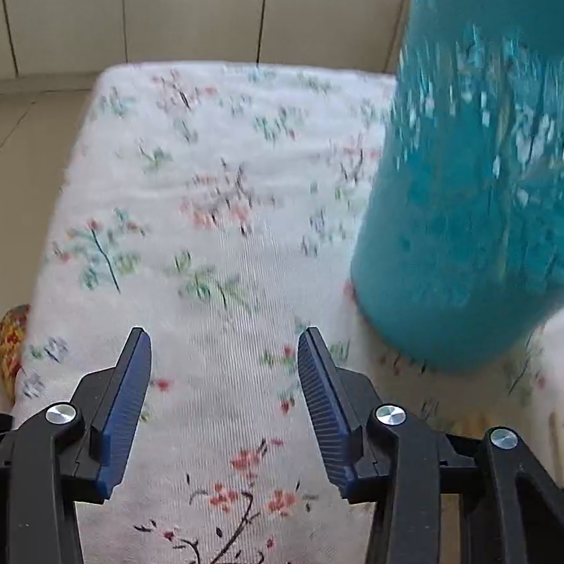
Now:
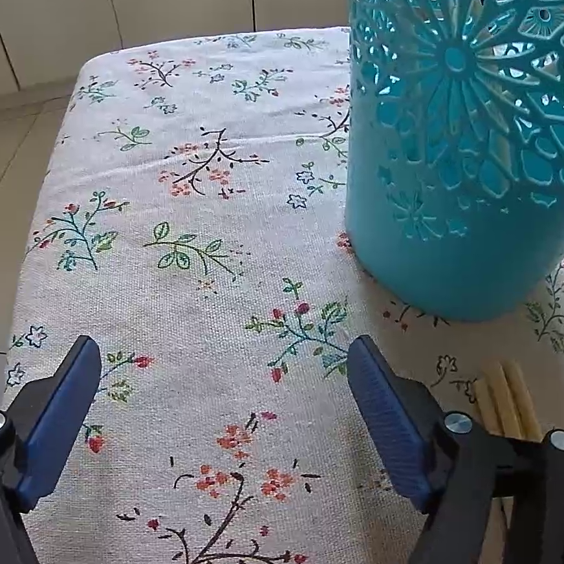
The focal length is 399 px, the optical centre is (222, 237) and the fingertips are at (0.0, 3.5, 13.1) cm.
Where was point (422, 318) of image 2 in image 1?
[412, 366]
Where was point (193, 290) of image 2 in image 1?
[212, 321]
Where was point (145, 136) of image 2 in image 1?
[167, 161]
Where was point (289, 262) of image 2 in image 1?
[300, 303]
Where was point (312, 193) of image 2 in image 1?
[323, 240]
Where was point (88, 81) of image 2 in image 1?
[109, 91]
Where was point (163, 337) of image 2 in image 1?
[182, 363]
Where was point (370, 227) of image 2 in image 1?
[379, 282]
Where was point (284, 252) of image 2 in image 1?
[296, 294]
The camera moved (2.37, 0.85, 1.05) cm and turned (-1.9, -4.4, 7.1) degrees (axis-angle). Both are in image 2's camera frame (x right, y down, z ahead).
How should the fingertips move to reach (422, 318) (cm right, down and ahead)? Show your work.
In image 1: (412, 366)
Lens distortion: too large to triangulate
Depth ≈ 13.9 cm
Right of the camera ≈ 7.8 cm
Down from the camera ≈ 3.2 cm
Offset = (right, down, depth) - fingertips = (7.8, 3.2, 13.9) - (0.0, 3.5, 13.1) = (7.8, -0.3, 0.8) cm
Between the fingers? no
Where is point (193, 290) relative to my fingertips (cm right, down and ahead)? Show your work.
In image 1: (212, 321)
Lens distortion: small
Corrected for the turn = (212, 321) rotated by (1.9, 4.4, -7.1) degrees = (252, 306)
Shift in x = 252 - 193 = 59 px
Pixels from centre = 252 - 222 = 30 px
Depth = (focal length × move right - pixels from centre × move ahead) / shift = (399 × 2.37 - 30 × 1.05) / 59 = (945.63 - 31.5) / 59 = 914.13 / 59 = 15.5 cm
Right of the camera = (x - centre x) × depth / focal length = (193 - 222) × 15.5 / 399 = -1.1 cm
Down from the camera = (y - centre y) × depth / focal length = (290 - 237) × 15.5 / 399 = 2.1 cm
Offset = (right, down, depth) - fingertips = (-1.1, 2.1, 15.5) - (0.0, 3.5, 13.1) = (-1.1, -1.4, 2.4) cm
Between the fingers? no
